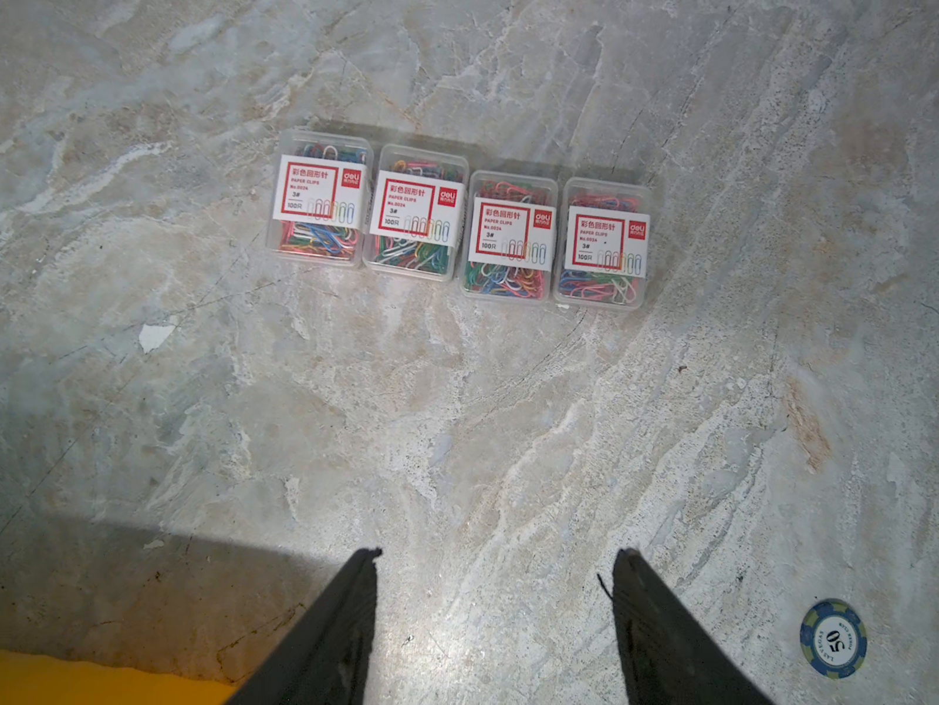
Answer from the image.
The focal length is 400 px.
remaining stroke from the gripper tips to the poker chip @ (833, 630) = 8 centimeters
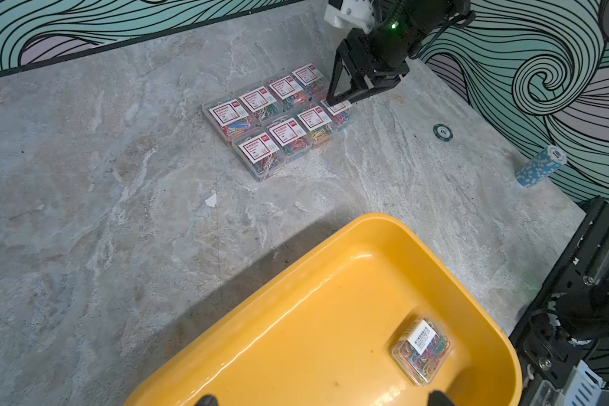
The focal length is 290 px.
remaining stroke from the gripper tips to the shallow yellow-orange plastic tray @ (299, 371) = 16 centimeters
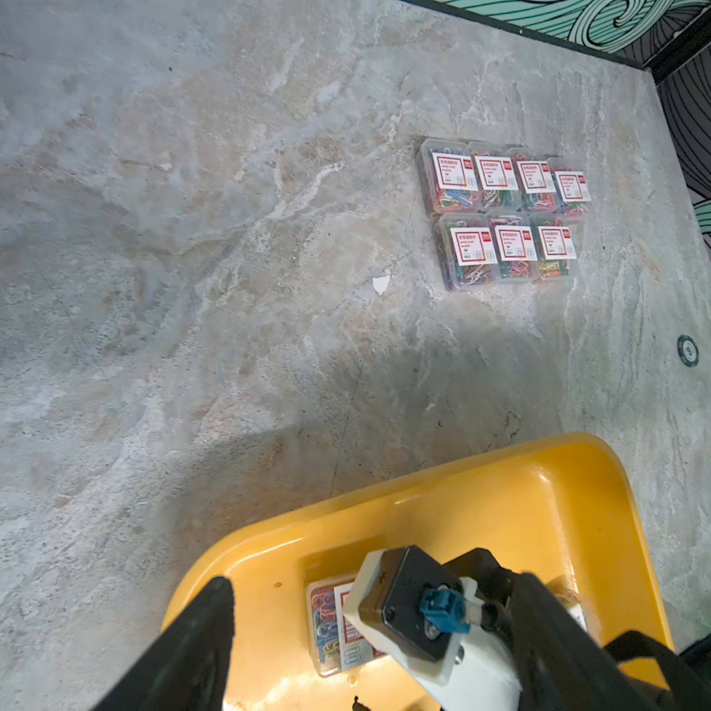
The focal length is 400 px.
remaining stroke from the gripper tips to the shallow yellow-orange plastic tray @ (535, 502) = 21 centimeters
